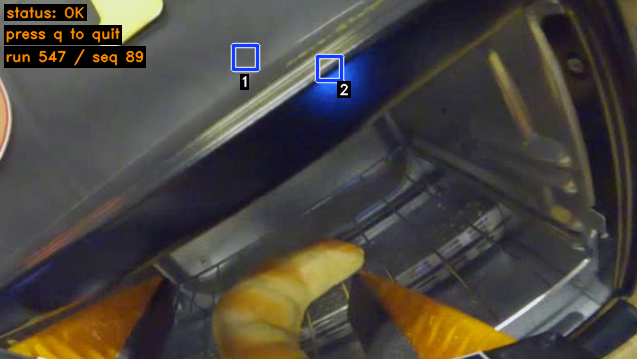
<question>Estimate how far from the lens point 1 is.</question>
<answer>44.6 cm</answer>
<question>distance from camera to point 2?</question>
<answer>6.9 cm</answer>
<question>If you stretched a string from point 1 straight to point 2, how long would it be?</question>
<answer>41.9 cm</answer>
